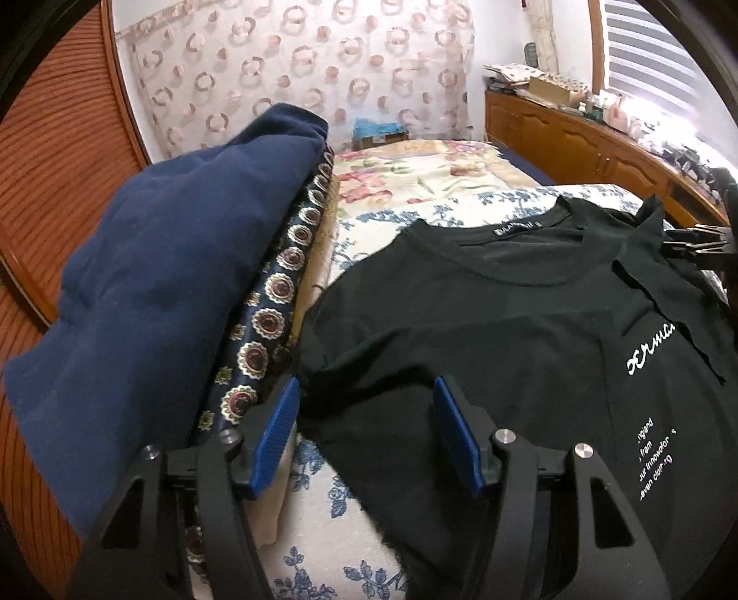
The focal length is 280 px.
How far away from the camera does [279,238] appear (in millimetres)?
149

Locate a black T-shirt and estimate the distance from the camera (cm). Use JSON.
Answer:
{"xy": [484, 332], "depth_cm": 14.7}

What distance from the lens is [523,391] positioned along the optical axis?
12.2 centimetres

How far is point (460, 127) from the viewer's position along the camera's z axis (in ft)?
5.63

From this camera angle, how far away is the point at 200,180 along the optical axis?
11.8 cm

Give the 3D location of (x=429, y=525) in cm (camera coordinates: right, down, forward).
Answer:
(2.7, 9.5, 9.3)

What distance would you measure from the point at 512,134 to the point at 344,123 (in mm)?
1172

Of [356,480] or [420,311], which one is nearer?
[356,480]

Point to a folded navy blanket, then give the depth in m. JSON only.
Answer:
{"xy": [151, 258], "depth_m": 0.086}

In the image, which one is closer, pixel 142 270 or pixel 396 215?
pixel 142 270

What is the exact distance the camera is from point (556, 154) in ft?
3.95

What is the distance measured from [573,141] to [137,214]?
1.77 m

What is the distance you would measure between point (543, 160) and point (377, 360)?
6.147 ft

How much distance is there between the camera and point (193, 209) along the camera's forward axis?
0.10 m

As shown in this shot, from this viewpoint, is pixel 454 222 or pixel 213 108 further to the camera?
pixel 213 108

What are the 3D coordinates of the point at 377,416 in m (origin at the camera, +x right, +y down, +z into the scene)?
(0.006, 0.053, 0.130)

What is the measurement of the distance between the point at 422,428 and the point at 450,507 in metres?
0.04

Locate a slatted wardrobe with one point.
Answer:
[55,161]

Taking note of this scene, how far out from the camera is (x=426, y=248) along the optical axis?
8.64 inches

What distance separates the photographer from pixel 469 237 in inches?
9.09
